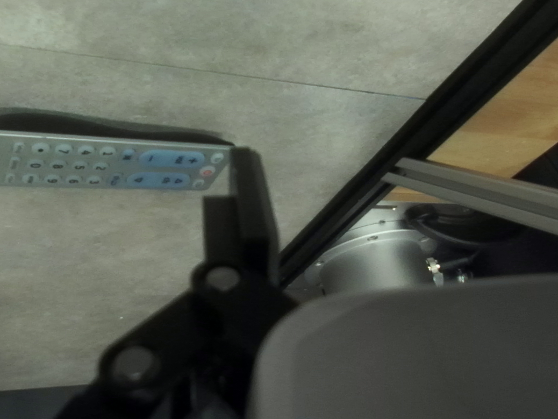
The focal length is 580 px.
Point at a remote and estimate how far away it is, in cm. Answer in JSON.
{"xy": [32, 149], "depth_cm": 30.3}
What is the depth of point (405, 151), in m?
0.391
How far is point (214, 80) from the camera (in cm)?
32.2
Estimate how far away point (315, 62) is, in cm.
32.4
